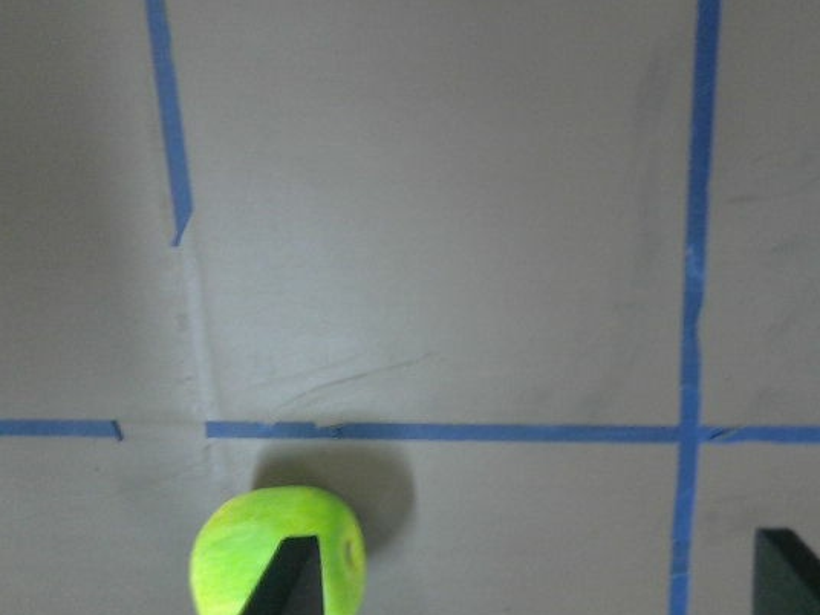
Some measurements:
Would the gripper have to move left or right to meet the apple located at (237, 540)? left
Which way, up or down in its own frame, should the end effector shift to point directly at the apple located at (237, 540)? down
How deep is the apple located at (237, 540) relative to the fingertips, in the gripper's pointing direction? 148 mm
